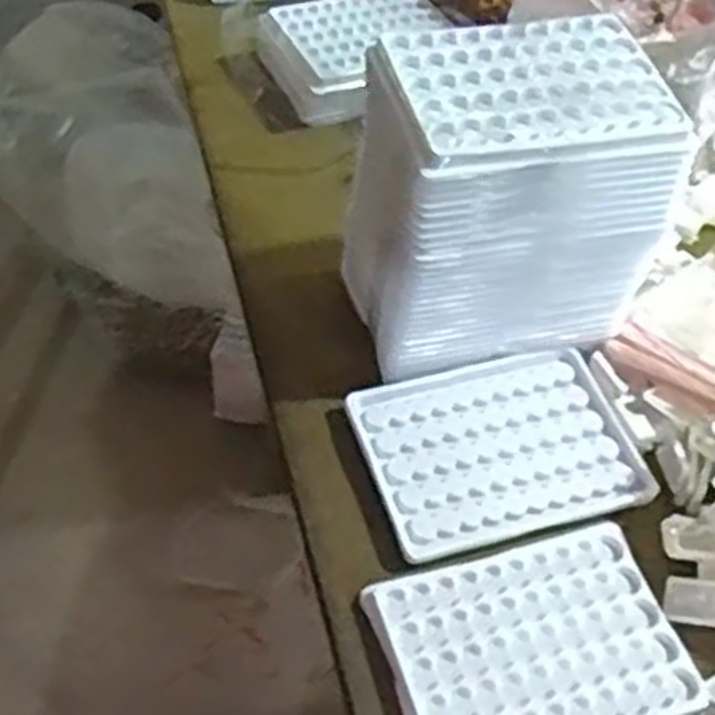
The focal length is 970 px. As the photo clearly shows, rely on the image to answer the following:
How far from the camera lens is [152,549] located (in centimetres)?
126.3

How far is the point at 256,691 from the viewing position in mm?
1126

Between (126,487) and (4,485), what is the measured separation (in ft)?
0.553

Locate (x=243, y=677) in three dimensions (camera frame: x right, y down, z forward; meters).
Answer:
(-0.135, 0.372, 1.144)

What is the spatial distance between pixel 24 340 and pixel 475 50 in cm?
110.5

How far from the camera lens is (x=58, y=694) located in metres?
1.149

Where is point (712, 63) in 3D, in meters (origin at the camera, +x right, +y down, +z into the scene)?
(0.204, -0.170, 0.564)

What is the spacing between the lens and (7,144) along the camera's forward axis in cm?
129.0

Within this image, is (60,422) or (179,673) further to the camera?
(60,422)

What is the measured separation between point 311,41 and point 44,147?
2.395ft

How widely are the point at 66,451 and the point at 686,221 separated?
3.180ft

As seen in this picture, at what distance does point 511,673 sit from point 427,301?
0.549 feet

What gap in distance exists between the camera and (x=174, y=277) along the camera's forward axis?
1293 mm

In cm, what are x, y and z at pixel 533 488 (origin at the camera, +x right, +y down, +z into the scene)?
(8.4, 6.3, 47.9)

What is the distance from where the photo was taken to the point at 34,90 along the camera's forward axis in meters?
1.297

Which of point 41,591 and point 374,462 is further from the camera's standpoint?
point 41,591

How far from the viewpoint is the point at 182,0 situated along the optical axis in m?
0.735

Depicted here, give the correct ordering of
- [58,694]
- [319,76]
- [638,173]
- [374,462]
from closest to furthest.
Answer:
[638,173] < [374,462] < [319,76] < [58,694]

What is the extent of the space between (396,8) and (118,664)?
0.852 meters

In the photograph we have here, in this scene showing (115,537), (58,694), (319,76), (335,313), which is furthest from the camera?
(115,537)

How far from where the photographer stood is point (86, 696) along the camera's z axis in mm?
1147

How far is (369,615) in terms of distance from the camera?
0.434 m

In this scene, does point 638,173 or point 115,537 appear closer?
point 638,173
